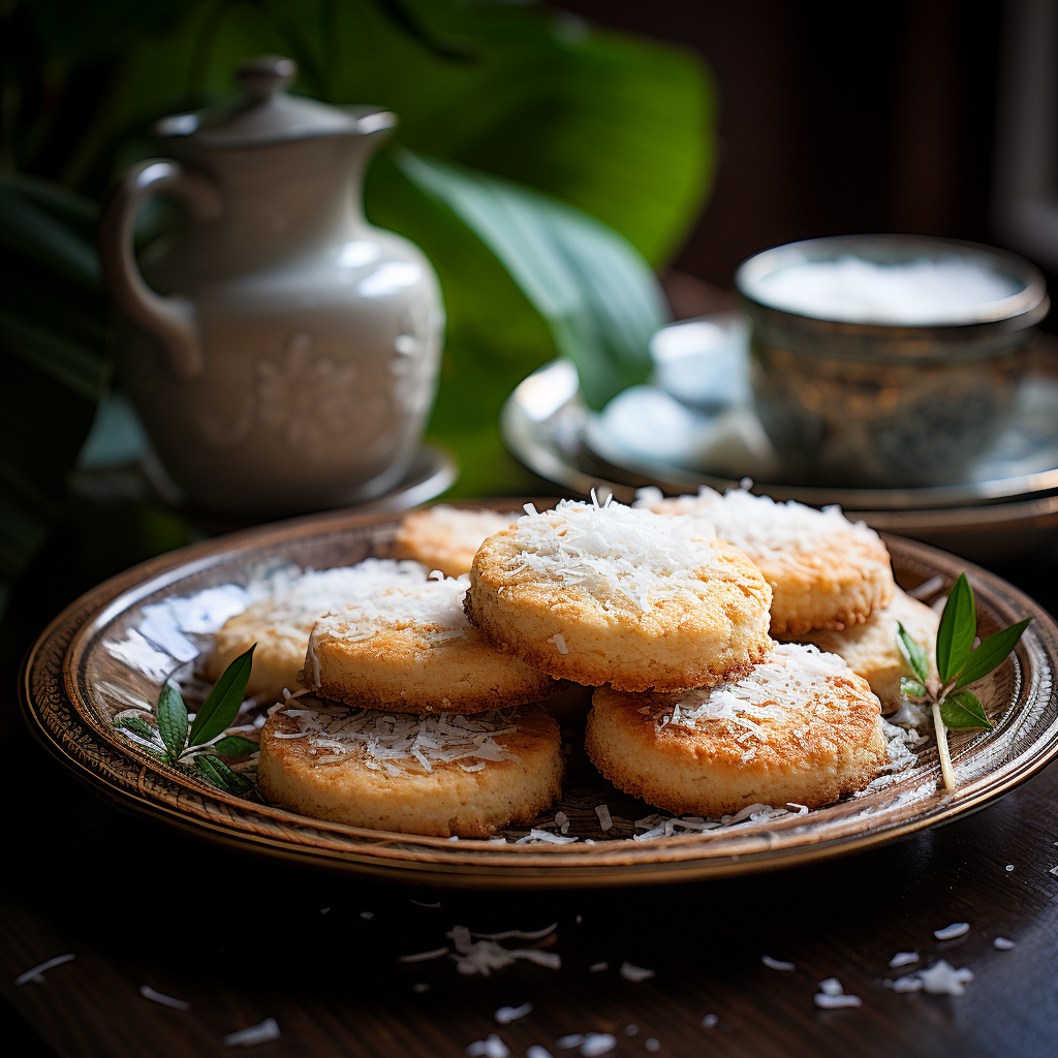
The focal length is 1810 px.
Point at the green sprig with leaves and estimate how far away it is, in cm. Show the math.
Location: (956, 668)
Opposite edges: (944, 787), (964, 573)
Size in pixels = sqrt((964 - 944)**2 + (787 - 573)**2) = 215 px
True size ~ 4.9 cm
Distance from the camera = focal length * true size / size in pixels = 1810 * 4.9 / 215 = 41.3 cm
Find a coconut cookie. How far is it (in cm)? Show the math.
Location: (411, 767)
Opposite edges: (259, 760), (562, 774)
Size in pixels = sqrt((562 - 259)**2 + (774 - 760)**2) = 303 px
True size ~ 6.4 cm
Distance from the camera = focal length * true size / size in pixels = 1810 * 6.4 / 303 = 38.2 cm
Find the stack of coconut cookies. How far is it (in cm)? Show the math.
Location: (572, 649)
Opposite edges: (213, 675), (932, 627)
Size in pixels = sqrt((932 - 213)**2 + (675 - 627)**2) = 721 px
True size ~ 15.8 cm
Distance from the camera = focal length * true size / size in pixels = 1810 * 15.8 / 721 = 39.7 cm
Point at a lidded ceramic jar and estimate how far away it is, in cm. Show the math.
Location: (272, 305)
Opposite edges: (240, 70), (304, 508)
Size in pixels = sqrt((304 - 240)**2 + (508 - 70)**2) = 443 px
True size ~ 14.0 cm
Distance from the camera = focal length * true size / size in pixels = 1810 * 14.0 / 443 = 57.2 cm
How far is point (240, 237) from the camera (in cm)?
57.2
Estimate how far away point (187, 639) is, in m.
0.453
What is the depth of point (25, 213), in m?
0.580
